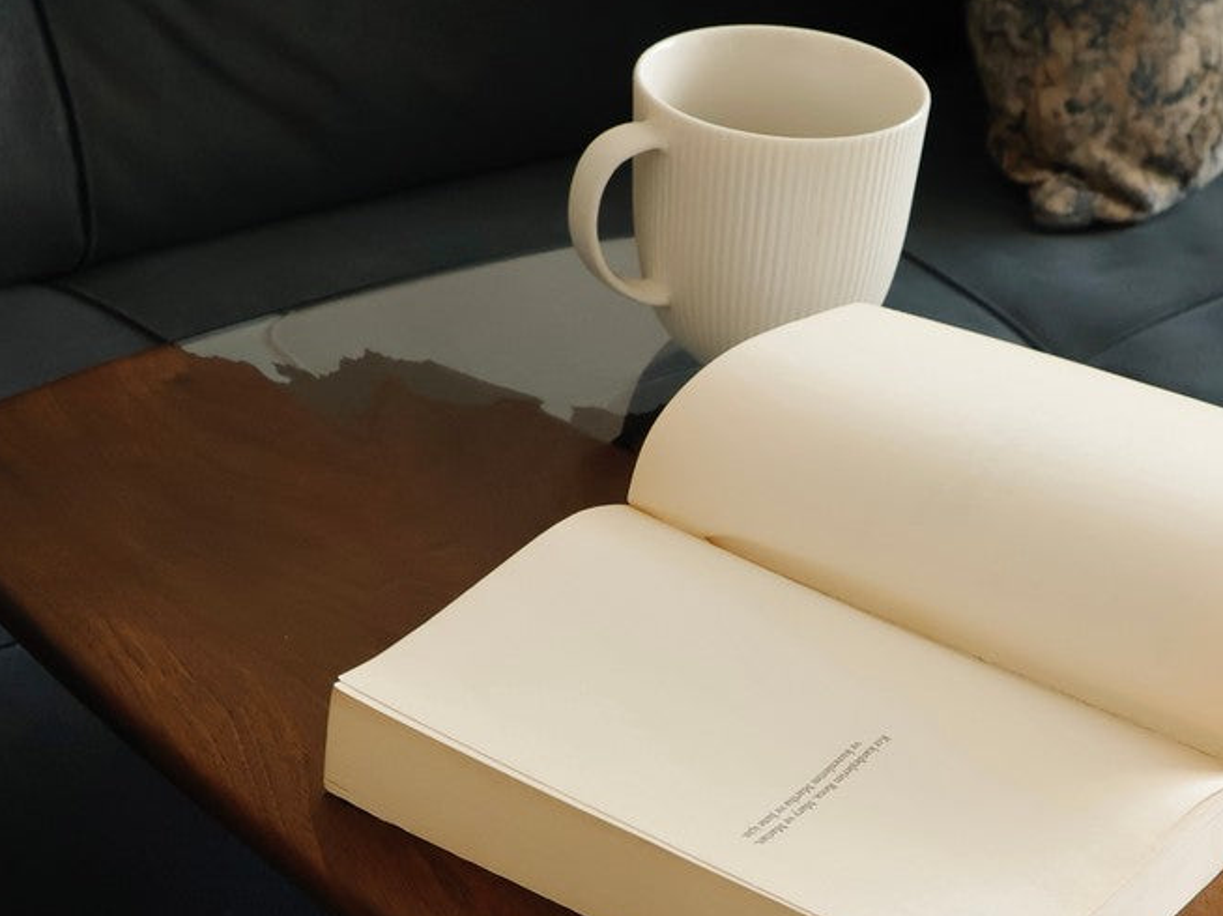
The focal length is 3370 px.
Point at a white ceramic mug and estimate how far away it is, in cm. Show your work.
Location: (760, 176)
Endpoints: (606, 281), (913, 71)
Size in pixels = √((913 − 606)² + (281 − 71)²) = 372 px
Physical size ≈ 9.5 cm
Depth = focal length × physical size ÷ size in pixels = 3370 × 9.5 ÷ 372 = 86.1 cm
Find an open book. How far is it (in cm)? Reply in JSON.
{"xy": [894, 681], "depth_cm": 72.0}
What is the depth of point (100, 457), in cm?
84.0
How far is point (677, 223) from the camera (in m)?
0.86
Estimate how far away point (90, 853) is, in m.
0.90
